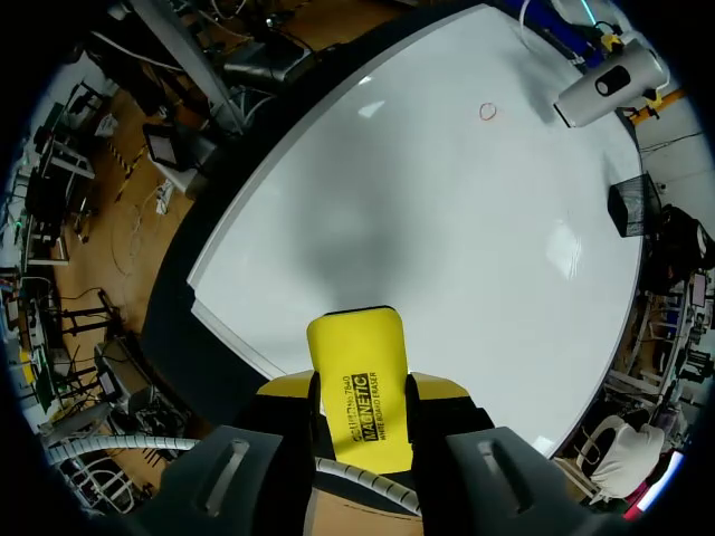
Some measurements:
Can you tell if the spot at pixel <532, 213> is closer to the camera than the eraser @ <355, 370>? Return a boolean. False
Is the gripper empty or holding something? Holding something
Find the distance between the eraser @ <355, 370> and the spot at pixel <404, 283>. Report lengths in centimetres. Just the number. 11.9
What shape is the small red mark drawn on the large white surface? A circle
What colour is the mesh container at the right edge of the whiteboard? The mesh container is black.
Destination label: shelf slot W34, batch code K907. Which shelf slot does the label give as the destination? The label gives shelf slot W34 as the destination.
